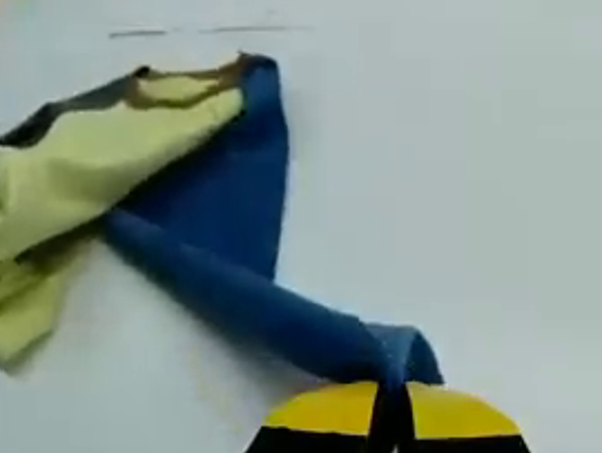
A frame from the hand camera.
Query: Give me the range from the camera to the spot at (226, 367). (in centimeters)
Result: ~23.3 cm
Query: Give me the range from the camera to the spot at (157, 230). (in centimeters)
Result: ~28.1 cm
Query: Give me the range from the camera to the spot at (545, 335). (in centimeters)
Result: ~20.3 cm
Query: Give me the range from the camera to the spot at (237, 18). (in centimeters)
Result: ~50.1 cm
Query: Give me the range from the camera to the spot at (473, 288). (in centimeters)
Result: ~23.1 cm
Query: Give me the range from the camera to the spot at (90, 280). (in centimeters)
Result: ~28.8 cm
